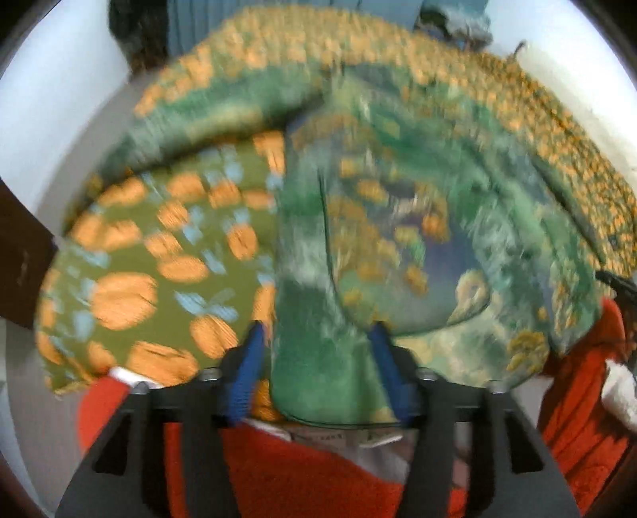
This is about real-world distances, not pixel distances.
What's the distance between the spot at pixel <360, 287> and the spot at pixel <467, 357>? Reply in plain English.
8.7 cm
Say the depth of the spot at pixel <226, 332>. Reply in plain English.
Depth: 15.4 cm.
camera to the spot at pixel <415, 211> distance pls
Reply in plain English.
Looks like 19.0 cm.
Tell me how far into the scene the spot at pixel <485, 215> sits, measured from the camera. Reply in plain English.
The camera is 20.7 cm from the spot at pixel <485, 215>.
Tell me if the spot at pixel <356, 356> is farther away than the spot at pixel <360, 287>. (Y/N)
N.
